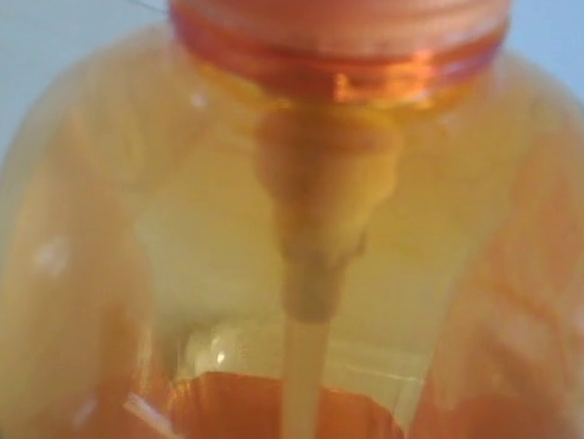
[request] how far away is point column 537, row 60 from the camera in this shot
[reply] Depth: 387mm.
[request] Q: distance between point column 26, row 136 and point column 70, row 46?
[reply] About 82mm.
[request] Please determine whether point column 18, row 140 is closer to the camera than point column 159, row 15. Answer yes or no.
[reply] Yes.
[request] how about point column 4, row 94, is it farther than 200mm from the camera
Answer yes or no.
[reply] Yes.
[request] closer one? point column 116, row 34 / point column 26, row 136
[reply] Point column 26, row 136 is closer to the camera.
